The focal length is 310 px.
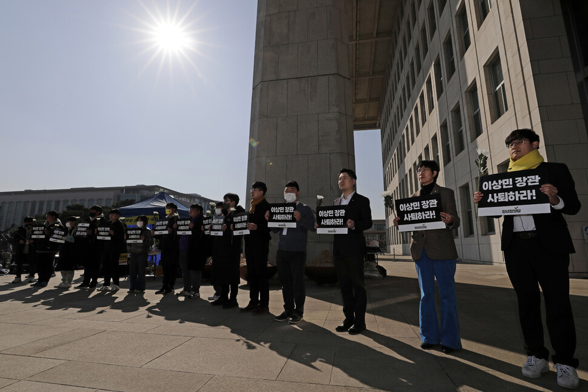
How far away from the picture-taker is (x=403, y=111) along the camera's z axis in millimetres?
32562

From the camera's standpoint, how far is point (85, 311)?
5.68 metres

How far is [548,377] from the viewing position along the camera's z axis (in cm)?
277

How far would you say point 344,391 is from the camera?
2.51m

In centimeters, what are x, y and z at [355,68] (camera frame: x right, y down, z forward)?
(774, -1601, 3862)

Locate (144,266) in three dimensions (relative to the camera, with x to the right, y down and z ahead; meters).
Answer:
(-3.98, 1.87, 8.19)

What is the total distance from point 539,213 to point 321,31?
11869 mm

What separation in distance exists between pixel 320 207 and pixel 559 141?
10.6 metres

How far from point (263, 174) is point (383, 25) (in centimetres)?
3001

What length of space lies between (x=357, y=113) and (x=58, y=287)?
47.9 metres

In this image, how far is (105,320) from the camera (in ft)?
16.3

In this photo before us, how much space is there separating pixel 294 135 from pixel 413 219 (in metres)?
8.40

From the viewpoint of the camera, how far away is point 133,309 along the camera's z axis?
590 cm

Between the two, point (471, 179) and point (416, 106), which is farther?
point (416, 106)

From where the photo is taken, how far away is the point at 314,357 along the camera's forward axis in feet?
10.8

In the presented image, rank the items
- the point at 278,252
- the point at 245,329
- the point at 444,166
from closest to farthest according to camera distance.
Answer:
the point at 245,329
the point at 278,252
the point at 444,166

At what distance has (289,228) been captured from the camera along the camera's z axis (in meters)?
5.28

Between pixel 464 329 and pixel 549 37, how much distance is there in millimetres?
12432

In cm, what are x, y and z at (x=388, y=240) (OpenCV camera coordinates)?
(1574, 734, 5094)

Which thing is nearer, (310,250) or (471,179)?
(310,250)

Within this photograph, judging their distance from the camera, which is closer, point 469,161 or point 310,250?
point 310,250

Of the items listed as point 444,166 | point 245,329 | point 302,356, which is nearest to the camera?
point 302,356

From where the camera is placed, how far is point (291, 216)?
5172 millimetres
